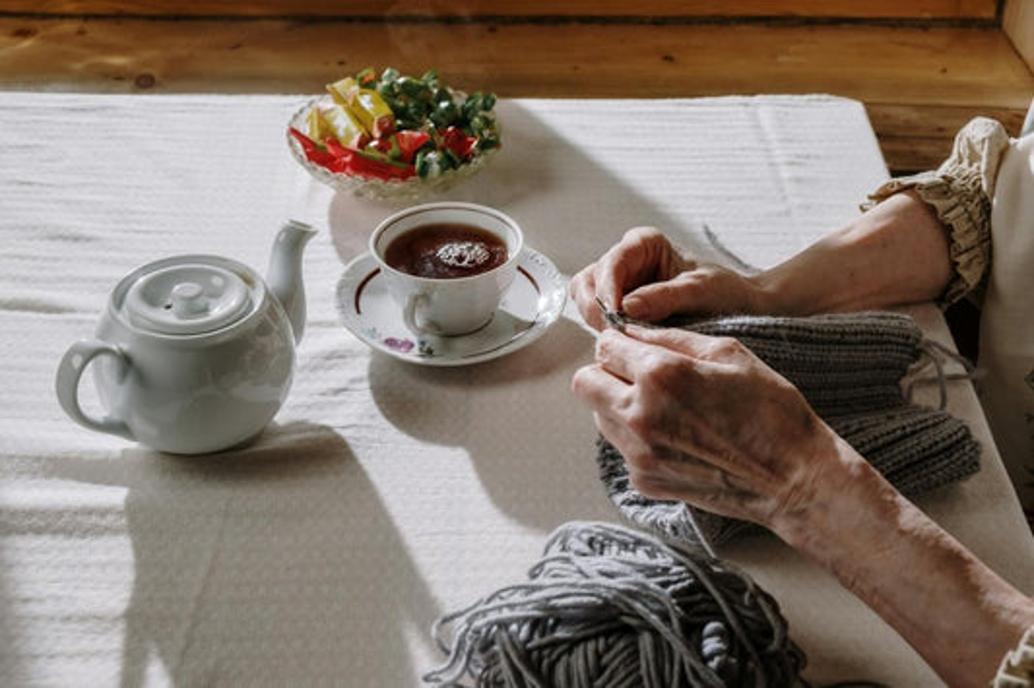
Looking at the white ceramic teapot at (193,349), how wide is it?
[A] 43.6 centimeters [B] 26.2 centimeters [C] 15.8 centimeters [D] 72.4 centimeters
C
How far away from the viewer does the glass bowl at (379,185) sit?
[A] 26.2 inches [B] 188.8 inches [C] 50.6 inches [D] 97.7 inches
C
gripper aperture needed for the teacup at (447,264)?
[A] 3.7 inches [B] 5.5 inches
A
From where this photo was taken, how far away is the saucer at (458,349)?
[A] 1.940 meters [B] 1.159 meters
B
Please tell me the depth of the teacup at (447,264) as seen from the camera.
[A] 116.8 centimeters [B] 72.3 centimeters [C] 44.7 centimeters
A
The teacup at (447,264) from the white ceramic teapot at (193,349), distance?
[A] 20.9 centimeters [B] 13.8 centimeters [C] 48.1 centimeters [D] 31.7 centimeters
A
